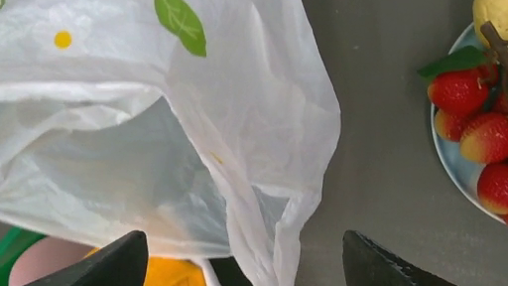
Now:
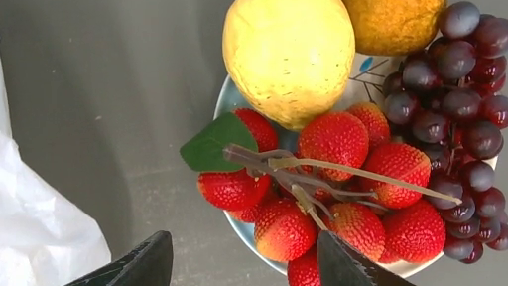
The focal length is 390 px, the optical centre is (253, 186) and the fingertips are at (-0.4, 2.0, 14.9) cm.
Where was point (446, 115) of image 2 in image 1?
out of view
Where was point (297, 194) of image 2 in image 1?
out of view
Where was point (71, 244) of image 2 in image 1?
[324, 108]
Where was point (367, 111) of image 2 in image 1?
out of view
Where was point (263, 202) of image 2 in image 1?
[476, 112]
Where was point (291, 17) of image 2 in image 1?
out of view
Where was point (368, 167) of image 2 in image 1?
out of view
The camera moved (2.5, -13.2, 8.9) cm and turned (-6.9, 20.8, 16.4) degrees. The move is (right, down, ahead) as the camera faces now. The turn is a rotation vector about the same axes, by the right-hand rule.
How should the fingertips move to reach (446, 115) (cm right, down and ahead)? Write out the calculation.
Match in image 1: out of view, so can't triangulate
Depth by eye ≈ 22.7 cm
Right of the camera = (x - centre x) × depth / focal length = (446 - 253) × 22.7 / 390 = 11.2 cm
Down from the camera = (y - centre y) × depth / focal length = (115 - 186) × 22.7 / 390 = -4.1 cm
From the fingertips = (right, down, depth) - fingertips = (11.2, -4.1, 22.7) - (-0.4, 2.0, 14.9) = (11.6, -6.1, 7.8) cm
Would closing now pinch that exact spot? no
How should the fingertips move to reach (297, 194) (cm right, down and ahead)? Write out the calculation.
Match in image 1: out of view, so can't triangulate
Depth by eye ≈ 19.6 cm
Right of the camera = (x - centre x) × depth / focal length = (297 - 253) × 19.6 / 390 = 2.2 cm
Down from the camera = (y - centre y) × depth / focal length = (194 - 186) × 19.6 / 390 = 0.4 cm
From the fingertips = (right, down, depth) - fingertips = (2.2, 0.4, 19.6) - (-0.4, 2.0, 14.9) = (2.6, -1.6, 4.7) cm
Would closing now pinch that exact spot? no
